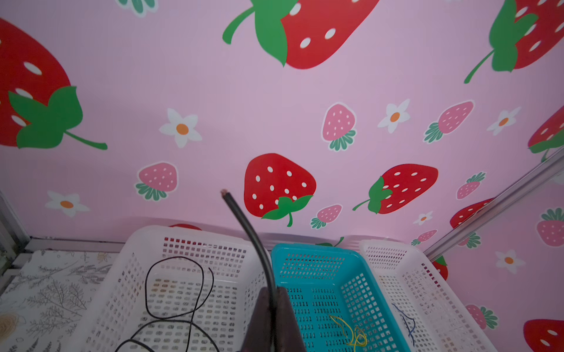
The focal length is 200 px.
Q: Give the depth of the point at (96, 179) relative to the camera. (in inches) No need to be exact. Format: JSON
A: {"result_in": 14}
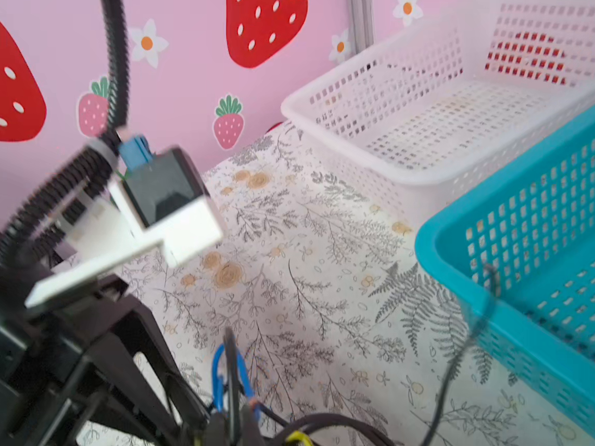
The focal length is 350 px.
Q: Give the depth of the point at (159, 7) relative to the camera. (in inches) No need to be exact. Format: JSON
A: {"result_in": 21}
